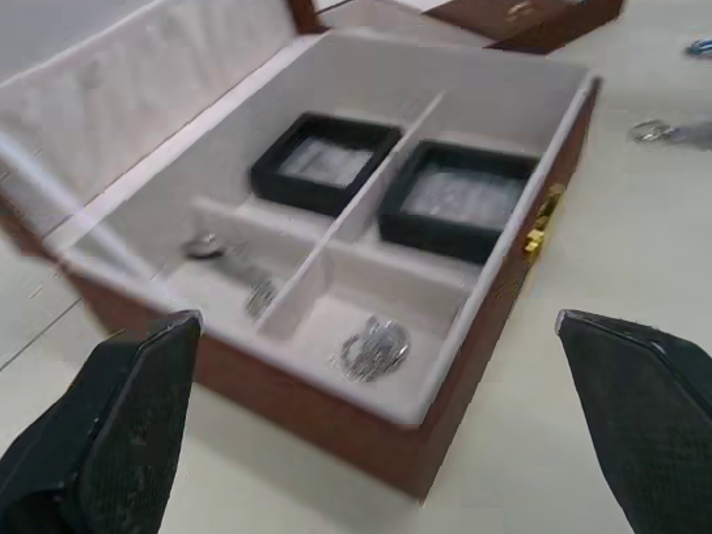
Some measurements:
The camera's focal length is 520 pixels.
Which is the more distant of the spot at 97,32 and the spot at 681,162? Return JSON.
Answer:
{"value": "spot at 681,162"}
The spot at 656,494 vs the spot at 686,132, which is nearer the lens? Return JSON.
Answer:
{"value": "spot at 656,494"}
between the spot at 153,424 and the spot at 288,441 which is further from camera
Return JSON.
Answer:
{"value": "spot at 288,441"}
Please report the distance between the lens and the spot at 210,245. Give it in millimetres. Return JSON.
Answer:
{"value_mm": 269}
